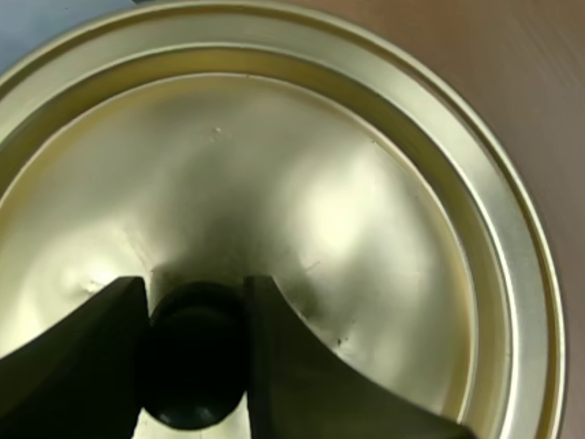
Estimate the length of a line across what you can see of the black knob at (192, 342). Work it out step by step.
Real span ≈ 3.1 cm
Edge pixels: (192, 283), (192, 430)
Span in the image = 430 − 283 = 147 px
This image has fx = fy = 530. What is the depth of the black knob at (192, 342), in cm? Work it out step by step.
Depth = focal length × real span / span in the image = 530 × 3.1 / 147 = 11.2 cm
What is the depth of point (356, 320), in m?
0.140
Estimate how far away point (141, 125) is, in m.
0.147
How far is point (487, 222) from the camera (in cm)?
12.9
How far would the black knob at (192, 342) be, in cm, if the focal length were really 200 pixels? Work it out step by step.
Depth = focal length × real span / span in the image = 200 × 3.1 / 147 = 4.2 cm
